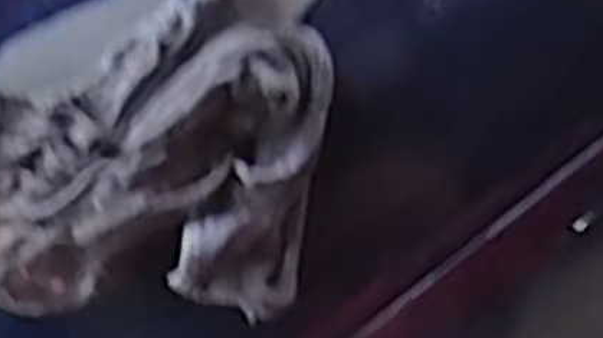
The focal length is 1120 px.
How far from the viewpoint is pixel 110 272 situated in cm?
56.2

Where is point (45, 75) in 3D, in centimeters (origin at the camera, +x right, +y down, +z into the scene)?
(-13.1, -4.8, 56.3)

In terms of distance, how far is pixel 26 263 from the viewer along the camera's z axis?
0.557 metres

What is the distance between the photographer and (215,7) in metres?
0.568

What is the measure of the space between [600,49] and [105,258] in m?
0.283

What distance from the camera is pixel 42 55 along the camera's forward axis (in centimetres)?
56.6

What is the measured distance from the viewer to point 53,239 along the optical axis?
551 mm

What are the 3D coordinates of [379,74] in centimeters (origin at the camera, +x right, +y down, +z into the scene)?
(4.2, -5.2, 61.1)

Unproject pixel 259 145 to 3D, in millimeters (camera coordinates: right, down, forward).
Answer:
(-21, -12, 567)

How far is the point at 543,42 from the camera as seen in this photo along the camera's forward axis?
0.611 meters

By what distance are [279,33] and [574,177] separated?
0.175 meters

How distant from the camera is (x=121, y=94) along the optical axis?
557 millimetres

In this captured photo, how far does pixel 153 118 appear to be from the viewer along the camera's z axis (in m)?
0.549

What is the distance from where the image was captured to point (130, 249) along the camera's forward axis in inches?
22.03
